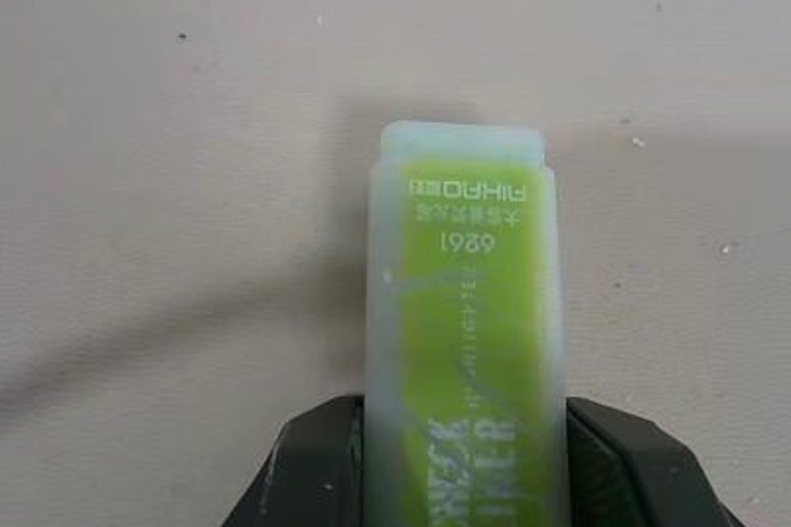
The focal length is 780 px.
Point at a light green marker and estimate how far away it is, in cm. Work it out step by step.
Pixel: (464, 478)
Endpoints: (369, 477), (565, 477)
Span in the image = 565 - 369 = 196 px
Physical span ≈ 2.2 cm
Distance from the camera = focal length * physical span / span in the image = 780 * 2.2 / 196 = 8.8 cm
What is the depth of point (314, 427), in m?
0.087
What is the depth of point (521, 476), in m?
0.089
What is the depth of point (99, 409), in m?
0.104
